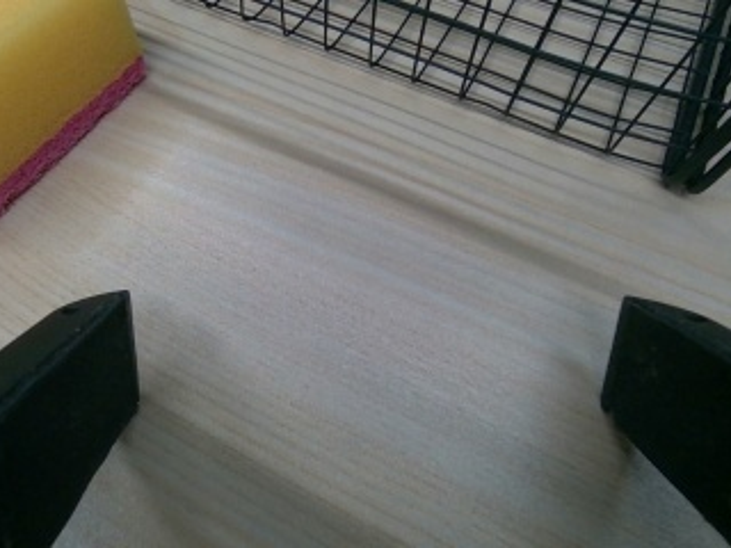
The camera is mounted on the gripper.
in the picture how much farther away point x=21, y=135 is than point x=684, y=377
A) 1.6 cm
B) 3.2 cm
B)
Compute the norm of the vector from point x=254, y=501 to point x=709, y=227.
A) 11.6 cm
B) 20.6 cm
A)
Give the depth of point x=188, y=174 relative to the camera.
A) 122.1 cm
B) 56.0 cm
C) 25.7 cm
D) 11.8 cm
D)
